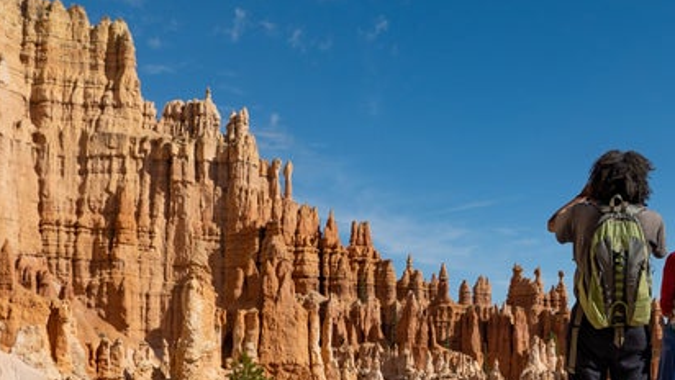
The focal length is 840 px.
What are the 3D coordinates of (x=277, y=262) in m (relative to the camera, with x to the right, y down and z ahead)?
(-4.17, 5.07, 58.03)

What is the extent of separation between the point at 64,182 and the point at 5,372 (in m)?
40.6

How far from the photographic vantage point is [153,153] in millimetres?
75030

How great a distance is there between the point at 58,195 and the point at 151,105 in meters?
13.3

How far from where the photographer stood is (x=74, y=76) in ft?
233

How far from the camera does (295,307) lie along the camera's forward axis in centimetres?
4206

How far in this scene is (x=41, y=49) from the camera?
7013cm

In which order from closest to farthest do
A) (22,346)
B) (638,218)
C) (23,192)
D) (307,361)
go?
(638,218) < (22,346) < (307,361) < (23,192)

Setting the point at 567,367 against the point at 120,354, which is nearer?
the point at 567,367

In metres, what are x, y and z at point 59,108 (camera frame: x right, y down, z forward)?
(-23.38, -6.81, 70.03)

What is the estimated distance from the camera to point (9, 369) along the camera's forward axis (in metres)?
30.4

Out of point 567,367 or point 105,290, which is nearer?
point 567,367

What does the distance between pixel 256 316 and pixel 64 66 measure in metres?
38.5

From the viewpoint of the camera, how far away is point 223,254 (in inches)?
3004

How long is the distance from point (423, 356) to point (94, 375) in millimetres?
27915

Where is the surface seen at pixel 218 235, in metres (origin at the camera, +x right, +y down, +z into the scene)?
(-10.92, 4.14, 76.57)

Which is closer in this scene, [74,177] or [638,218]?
[638,218]

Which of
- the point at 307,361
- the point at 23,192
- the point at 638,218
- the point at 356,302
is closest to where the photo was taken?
the point at 638,218

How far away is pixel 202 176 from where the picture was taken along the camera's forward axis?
255ft

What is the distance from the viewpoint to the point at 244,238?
75.6m

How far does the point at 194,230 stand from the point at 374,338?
18698mm

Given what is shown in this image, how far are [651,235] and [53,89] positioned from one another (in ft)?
227

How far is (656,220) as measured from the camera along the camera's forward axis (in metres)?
6.54
